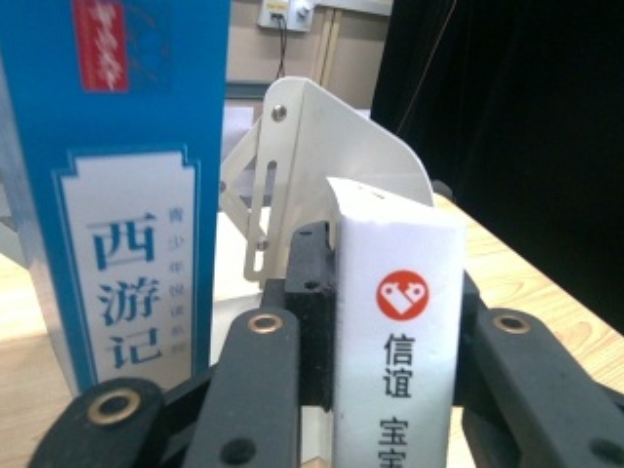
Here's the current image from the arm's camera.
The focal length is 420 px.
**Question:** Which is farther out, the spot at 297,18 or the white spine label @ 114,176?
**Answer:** spot at 297,18

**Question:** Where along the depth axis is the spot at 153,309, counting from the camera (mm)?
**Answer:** 83

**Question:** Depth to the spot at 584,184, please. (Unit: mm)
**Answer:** 1056

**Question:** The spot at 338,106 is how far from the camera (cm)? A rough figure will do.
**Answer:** 22

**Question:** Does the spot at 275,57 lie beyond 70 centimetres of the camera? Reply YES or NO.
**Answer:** YES

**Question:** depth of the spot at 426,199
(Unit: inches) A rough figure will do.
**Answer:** 7

